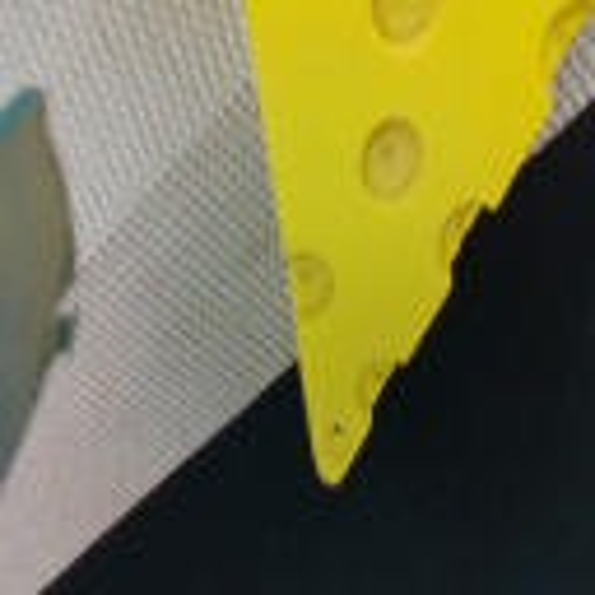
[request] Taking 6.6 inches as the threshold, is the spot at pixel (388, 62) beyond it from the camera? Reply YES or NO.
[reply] NO
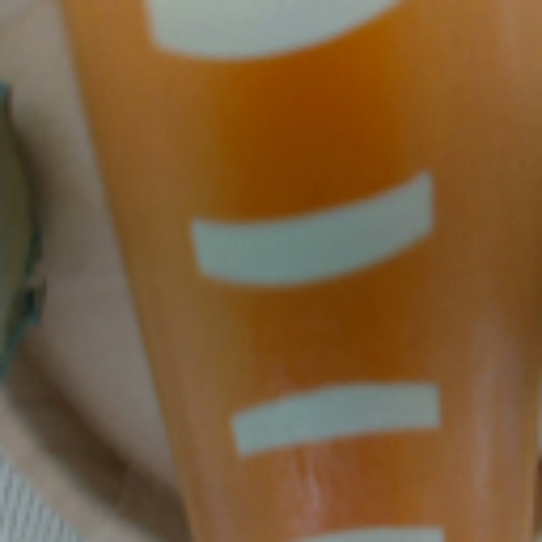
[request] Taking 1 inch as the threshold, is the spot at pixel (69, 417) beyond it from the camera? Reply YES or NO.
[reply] YES
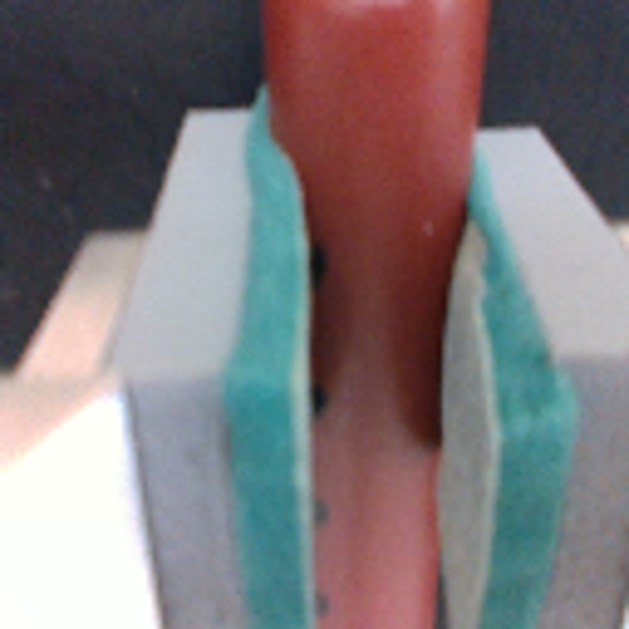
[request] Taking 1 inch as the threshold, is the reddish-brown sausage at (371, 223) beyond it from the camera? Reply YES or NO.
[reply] YES
